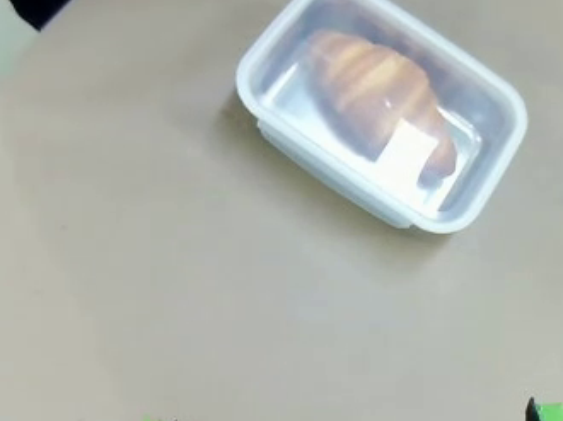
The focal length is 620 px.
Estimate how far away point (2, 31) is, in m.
1.365
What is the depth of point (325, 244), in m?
0.451
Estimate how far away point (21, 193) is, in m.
0.419
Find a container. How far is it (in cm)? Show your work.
Pixel: (381, 106)
Edges: (267, 29), (495, 187)
Apparent size = sqrt((495 - 267)**2 + (187 - 29)**2) = 277 px
Physical size ~ 19.7 cm
Depth = focal length * physical size / apparent size = 620 * 19.7 / 277 = 44.1 cm
